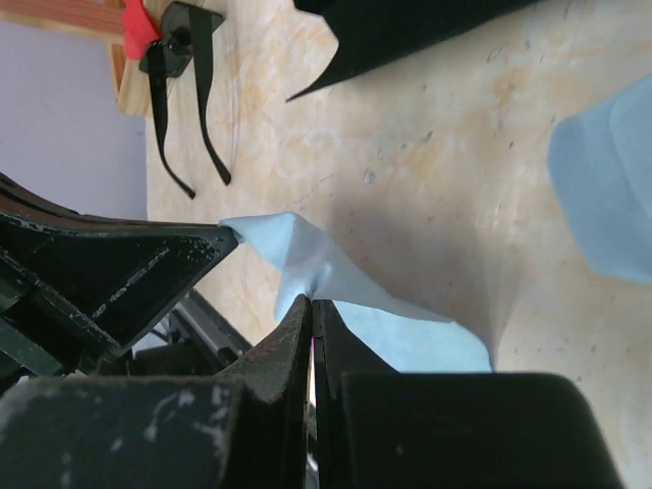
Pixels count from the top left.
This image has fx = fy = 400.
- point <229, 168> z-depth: 366mm
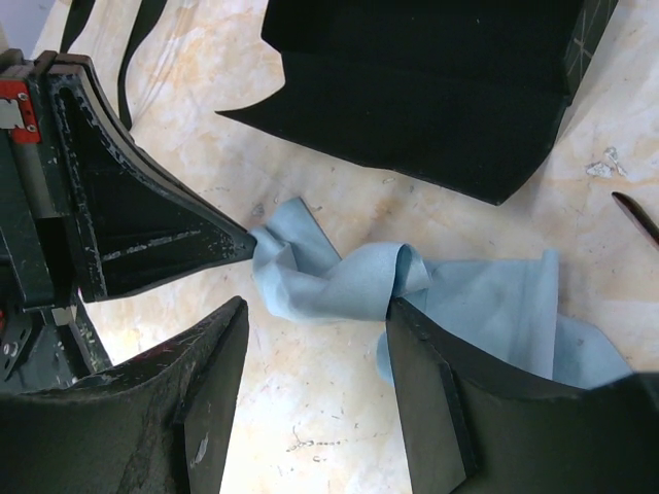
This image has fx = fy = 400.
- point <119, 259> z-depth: 184mm
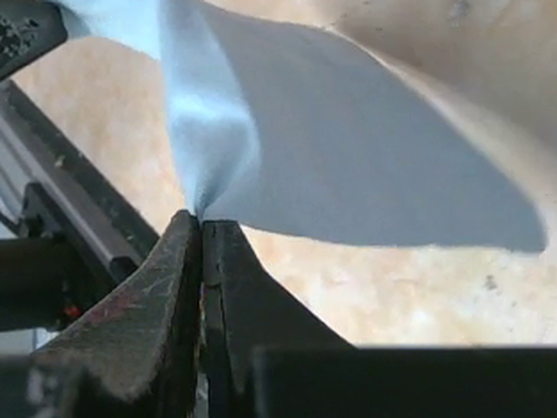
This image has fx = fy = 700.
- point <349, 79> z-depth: 202mm
